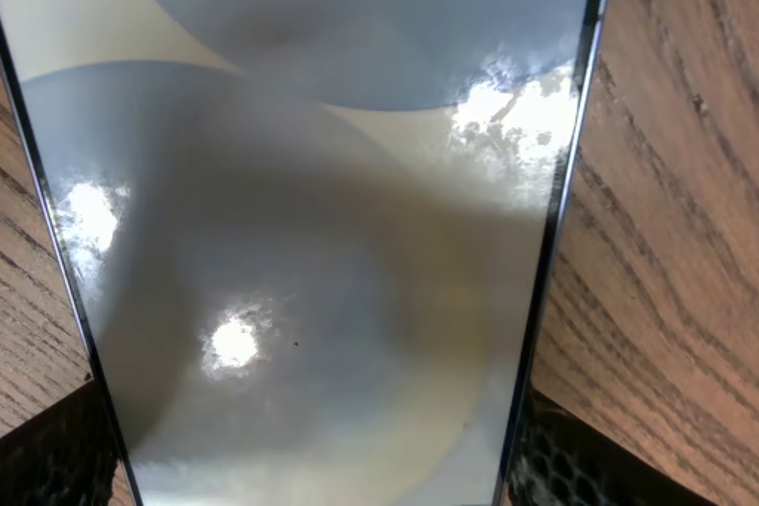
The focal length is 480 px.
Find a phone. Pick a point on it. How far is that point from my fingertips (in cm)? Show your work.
Where the fingertips would meet: at (316, 410), depth: about 9.5 cm
Phone: at (301, 129), depth: about 6.7 cm
Ahead = object depth - fingertip depth = 6.7 - 9.5 = -2.8 cm
Right of the fingertips: about -0.2 cm
Down from the fingertips: about -4.9 cm
Straight-line distance = sqrt(ahead^2 + right^2 + down^2) = sqrt((-2.8)^2 + (-0.2)^2 + (-4.9)^2) = 5.6 cm
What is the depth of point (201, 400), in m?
0.087
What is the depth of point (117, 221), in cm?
7.4
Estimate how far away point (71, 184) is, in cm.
7.2
